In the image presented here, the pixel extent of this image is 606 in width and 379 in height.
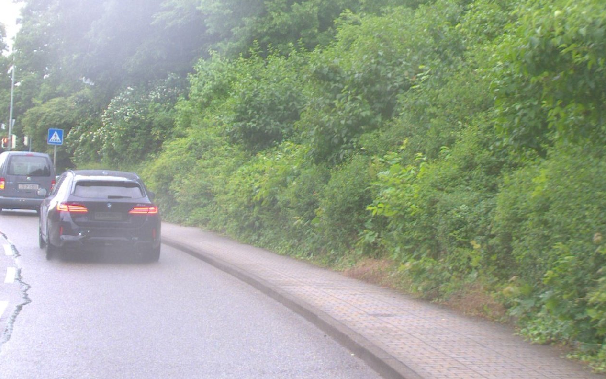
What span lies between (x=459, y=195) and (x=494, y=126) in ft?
5.47

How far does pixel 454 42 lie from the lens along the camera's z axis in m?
24.1

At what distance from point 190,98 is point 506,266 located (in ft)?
130

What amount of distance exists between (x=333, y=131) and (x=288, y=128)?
18.6 feet

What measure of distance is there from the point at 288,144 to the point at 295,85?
127cm

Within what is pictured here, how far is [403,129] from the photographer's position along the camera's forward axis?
2640cm

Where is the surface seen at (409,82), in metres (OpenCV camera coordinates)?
(1.71, -1.72, 26.55)

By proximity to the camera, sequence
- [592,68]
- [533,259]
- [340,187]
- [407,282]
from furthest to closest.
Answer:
[340,187], [407,282], [533,259], [592,68]

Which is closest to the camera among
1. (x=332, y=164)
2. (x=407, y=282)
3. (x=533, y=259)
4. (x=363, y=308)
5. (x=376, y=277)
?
(x=533, y=259)

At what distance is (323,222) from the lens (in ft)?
92.0

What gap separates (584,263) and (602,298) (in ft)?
2.00

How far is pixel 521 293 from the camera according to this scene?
52.2ft

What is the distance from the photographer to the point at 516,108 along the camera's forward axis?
18.6 metres

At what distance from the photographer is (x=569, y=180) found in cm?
1486

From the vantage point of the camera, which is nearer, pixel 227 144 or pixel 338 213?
pixel 338 213

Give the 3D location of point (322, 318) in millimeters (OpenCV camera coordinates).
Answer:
(207, 1371, 17564)

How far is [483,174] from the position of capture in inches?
814

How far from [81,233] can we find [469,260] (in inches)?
355

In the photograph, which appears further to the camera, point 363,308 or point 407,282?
point 407,282

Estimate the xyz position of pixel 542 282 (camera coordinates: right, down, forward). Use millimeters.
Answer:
(2462, 950, 16849)

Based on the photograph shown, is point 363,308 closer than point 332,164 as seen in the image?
Yes

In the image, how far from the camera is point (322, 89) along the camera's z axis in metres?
28.7

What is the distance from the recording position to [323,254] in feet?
92.0
